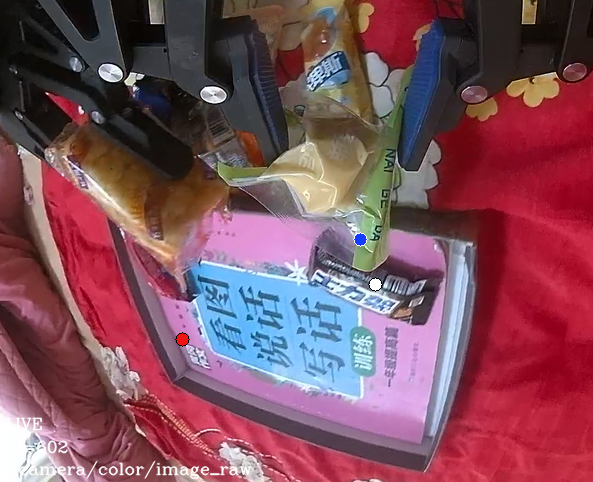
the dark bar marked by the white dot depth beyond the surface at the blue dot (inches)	3
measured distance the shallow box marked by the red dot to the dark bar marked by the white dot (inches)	10
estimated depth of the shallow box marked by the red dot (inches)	15
